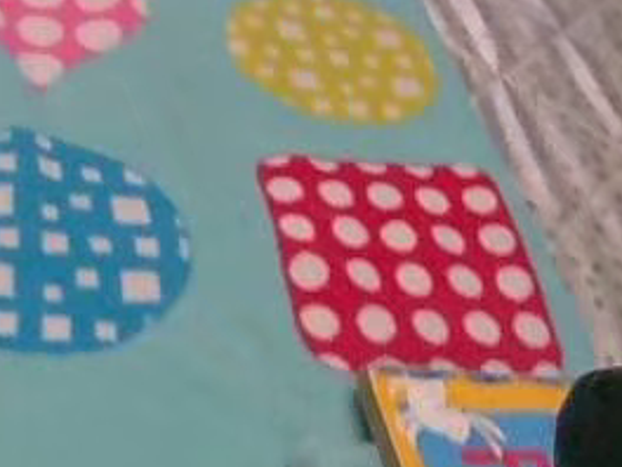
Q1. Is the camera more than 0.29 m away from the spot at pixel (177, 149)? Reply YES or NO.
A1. YES.

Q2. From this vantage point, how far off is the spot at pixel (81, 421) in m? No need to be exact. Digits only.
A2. 0.36

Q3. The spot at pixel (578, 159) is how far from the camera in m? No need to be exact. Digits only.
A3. 0.61

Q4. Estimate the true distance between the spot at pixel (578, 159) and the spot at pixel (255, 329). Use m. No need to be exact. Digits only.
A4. 0.28

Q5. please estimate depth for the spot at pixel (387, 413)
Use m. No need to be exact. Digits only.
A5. 0.39

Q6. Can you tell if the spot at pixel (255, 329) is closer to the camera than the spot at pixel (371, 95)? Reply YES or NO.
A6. YES.

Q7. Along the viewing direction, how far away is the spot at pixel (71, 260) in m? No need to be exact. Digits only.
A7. 0.42

